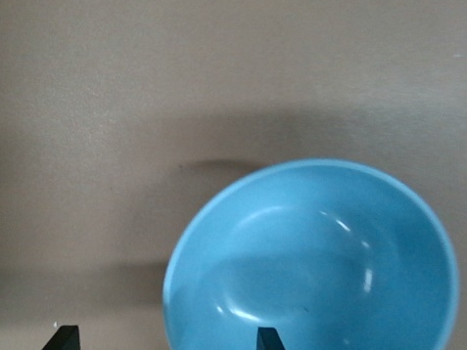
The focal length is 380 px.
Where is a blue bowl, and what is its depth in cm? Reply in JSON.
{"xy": [321, 251], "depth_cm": 21.5}
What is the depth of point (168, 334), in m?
0.17
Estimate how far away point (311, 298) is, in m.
0.22
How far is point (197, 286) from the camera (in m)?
0.20
